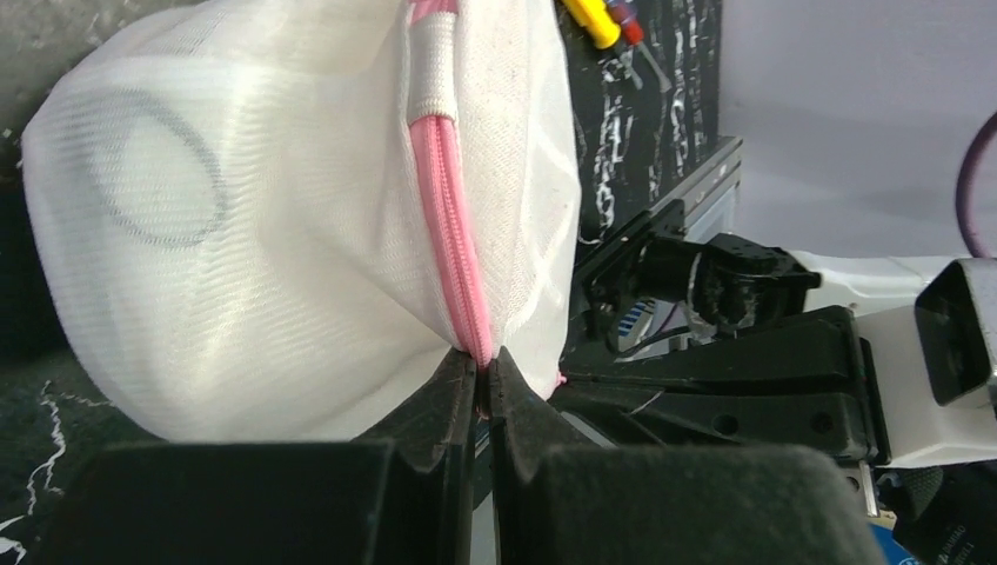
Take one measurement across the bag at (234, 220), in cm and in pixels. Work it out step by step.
Actual size ≈ 15.4 cm
Edges: (32, 223), (576, 215)
Size in the image = √((576 − 32)² + (223 − 215)²) = 544 px
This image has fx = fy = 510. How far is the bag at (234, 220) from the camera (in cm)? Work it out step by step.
Distance = focal length × actual size ÷ size in the image = 510 × 15.4 ÷ 544 = 14.4 cm
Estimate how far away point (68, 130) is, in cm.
13.1
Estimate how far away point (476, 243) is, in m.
0.124
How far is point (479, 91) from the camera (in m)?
0.121
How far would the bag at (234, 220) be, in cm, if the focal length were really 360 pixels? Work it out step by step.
Distance = focal length × actual size ÷ size in the image = 360 × 15.4 ÷ 544 = 10.2 cm
